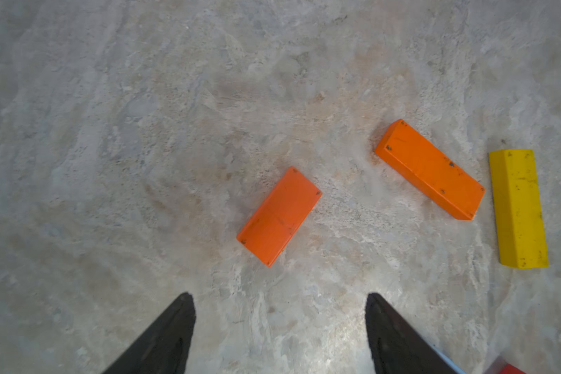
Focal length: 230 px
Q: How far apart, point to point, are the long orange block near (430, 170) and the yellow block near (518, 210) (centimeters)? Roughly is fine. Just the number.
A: 9
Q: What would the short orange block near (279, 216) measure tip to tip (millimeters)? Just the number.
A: 60
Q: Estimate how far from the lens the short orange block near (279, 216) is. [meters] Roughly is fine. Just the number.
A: 0.16
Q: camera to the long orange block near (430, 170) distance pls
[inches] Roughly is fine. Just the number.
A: 7
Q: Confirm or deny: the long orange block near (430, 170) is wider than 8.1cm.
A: no
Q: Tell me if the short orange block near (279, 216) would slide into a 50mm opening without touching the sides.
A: yes
